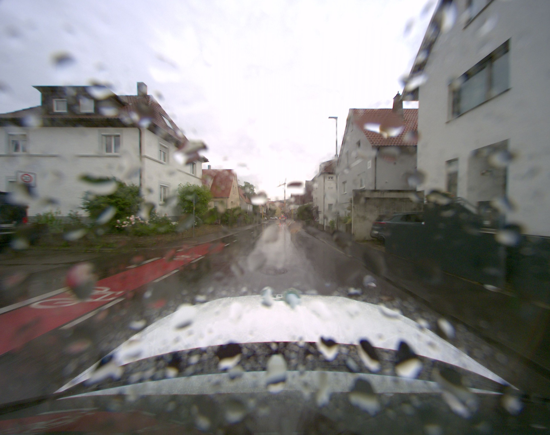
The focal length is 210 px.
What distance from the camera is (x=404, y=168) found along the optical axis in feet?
46.2

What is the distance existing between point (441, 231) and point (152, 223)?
41.2 ft

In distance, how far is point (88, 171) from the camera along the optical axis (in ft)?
41.9

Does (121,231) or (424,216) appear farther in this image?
(121,231)

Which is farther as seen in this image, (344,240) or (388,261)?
(344,240)

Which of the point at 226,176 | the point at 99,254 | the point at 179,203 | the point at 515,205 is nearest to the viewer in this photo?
the point at 515,205

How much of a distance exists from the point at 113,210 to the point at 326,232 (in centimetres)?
1429

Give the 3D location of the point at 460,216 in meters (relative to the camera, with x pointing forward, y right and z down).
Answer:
(5.48, 4.83, 0.00)

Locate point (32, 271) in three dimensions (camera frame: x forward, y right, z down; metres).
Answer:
(5.87, -7.03, 1.56)

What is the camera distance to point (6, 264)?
6.63m

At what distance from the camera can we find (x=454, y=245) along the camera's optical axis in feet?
15.8

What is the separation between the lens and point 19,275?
5.52 metres

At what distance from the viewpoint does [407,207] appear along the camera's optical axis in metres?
11.5

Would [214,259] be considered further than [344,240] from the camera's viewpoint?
No

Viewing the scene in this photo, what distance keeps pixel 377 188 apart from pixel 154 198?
15.1 metres

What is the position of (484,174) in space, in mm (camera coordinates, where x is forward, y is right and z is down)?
(6682, 6678, -1344)

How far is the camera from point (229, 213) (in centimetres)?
2610

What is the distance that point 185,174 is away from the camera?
18018 millimetres

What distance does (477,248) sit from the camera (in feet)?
14.0

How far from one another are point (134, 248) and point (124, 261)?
125 centimetres

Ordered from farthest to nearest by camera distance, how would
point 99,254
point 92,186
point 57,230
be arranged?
point 92,186, point 57,230, point 99,254

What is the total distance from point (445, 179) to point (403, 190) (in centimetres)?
390

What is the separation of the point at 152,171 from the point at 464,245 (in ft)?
51.0
